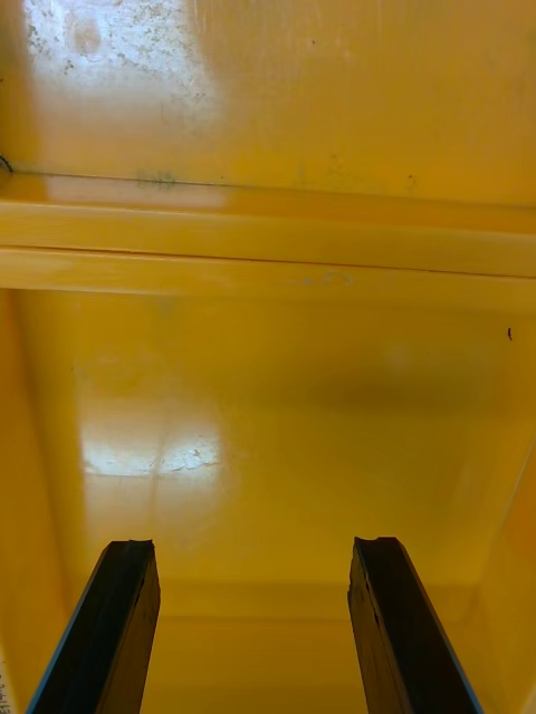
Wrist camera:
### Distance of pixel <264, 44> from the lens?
7.2 in.

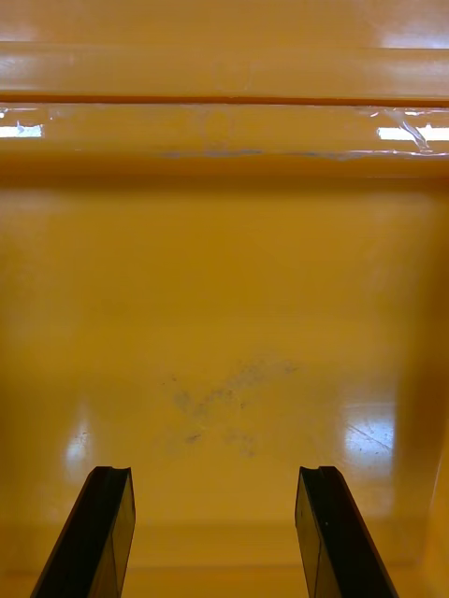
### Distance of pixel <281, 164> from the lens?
5.3 in.

